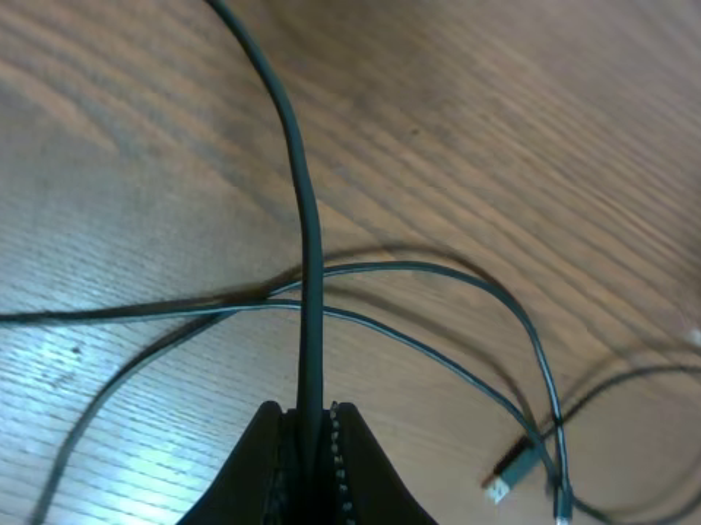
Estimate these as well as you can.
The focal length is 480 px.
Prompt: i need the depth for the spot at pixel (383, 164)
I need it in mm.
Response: It's 246 millimeters away.

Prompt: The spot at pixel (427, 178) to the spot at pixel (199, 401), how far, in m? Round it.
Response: Estimated: 0.17 meters.

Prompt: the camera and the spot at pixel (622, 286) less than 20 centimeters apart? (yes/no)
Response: No.

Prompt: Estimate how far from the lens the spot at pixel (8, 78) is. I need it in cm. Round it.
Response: Approximately 19 centimeters.

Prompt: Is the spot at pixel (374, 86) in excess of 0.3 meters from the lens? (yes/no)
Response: No.

